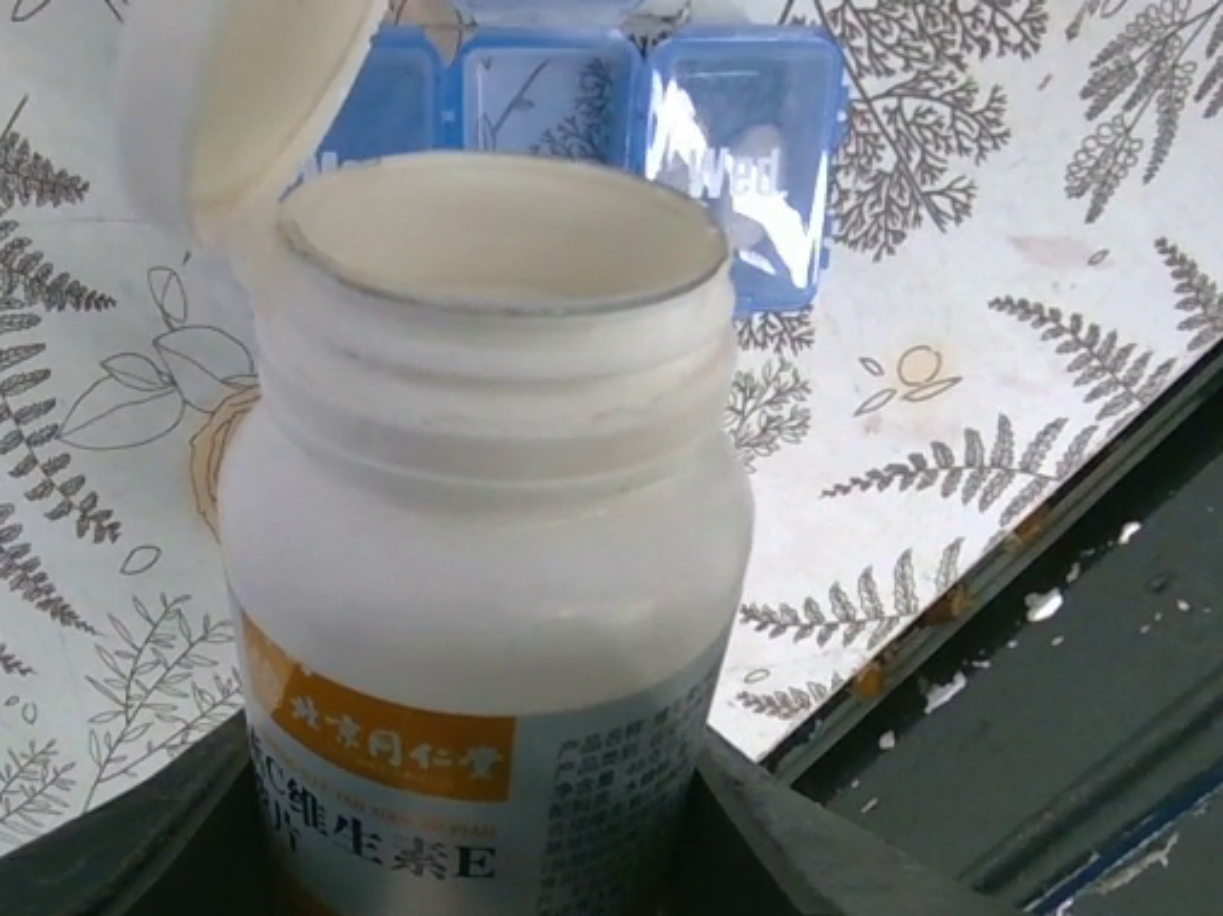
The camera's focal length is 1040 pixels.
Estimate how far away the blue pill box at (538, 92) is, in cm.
15.3
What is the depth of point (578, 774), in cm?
8.9
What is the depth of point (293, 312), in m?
0.07
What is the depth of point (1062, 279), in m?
0.18
